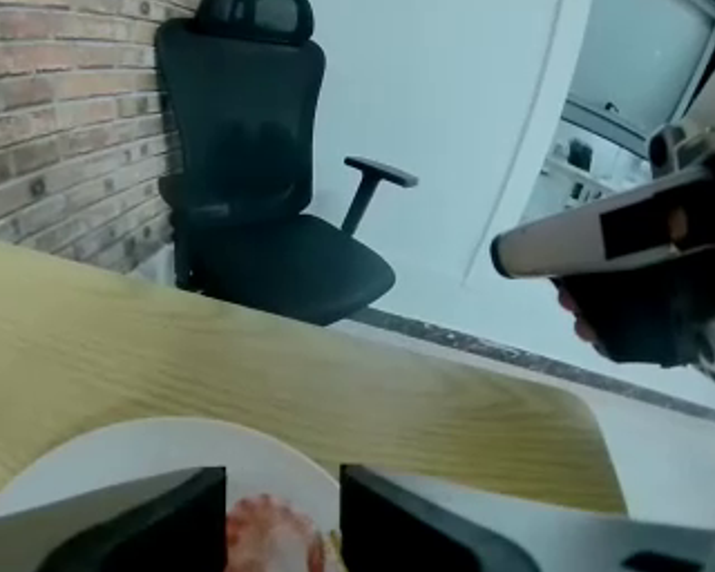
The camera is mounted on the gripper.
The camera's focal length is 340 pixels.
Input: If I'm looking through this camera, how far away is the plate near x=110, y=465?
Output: It's 10 centimetres away.
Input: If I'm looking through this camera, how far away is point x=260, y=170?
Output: It's 94 centimetres away.
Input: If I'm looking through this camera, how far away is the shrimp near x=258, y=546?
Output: It's 10 centimetres away.
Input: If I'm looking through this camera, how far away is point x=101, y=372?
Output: It's 14 centimetres away.
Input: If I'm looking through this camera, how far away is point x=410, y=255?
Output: It's 137 centimetres away.
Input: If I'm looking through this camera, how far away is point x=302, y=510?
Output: It's 11 centimetres away.
